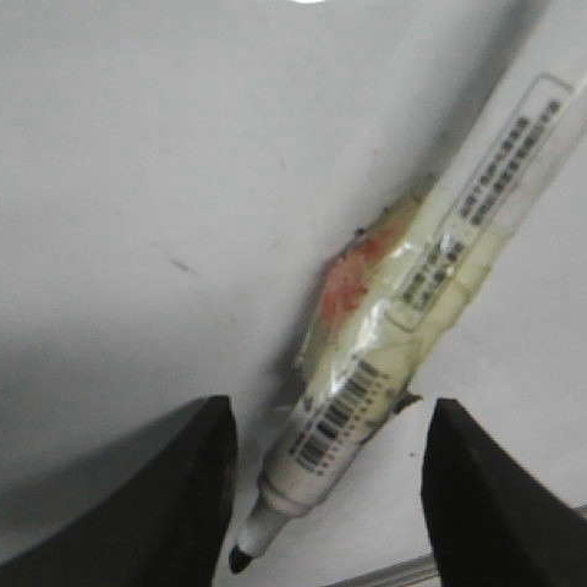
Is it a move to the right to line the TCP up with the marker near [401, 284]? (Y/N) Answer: Y
